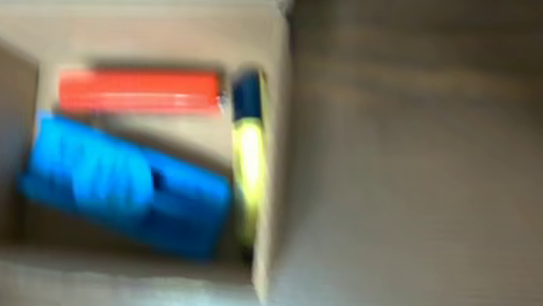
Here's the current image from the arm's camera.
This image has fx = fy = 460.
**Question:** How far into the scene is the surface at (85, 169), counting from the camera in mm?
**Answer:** Around 288 mm

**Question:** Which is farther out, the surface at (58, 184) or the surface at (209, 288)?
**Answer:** The surface at (58, 184)

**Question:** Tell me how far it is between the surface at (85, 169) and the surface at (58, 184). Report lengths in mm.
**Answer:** Around 28 mm

